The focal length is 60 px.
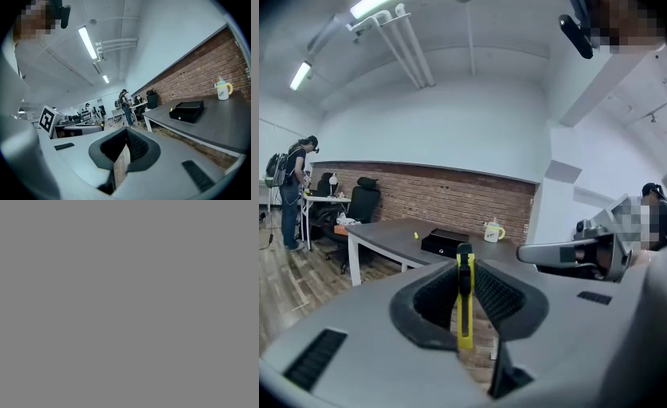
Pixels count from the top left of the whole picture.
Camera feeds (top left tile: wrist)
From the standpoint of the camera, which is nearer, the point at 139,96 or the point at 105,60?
the point at 105,60

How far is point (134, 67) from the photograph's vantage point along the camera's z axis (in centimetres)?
242.2

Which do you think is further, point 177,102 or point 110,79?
point 110,79

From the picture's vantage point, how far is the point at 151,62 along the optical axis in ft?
4.363

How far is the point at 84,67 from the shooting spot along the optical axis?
7.888 feet

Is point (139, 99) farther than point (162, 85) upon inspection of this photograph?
Yes

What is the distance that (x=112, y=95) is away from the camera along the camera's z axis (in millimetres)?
4861

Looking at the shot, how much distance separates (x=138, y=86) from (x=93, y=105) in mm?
4241

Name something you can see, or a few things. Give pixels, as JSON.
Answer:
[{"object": "box", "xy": [187, 110]}]

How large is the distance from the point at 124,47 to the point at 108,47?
52.5 centimetres

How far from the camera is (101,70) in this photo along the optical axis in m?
2.529

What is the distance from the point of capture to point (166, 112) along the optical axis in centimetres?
62.6

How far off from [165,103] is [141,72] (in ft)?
4.710

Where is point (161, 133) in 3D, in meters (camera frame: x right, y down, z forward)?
(0.877, 0.867, 1.223)

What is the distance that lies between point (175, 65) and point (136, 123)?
226.9cm

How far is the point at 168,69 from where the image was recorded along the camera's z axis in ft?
3.480

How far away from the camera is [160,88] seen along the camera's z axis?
5.098 feet

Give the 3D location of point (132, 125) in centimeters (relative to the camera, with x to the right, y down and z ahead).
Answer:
(23.9, 110.3, 229.0)
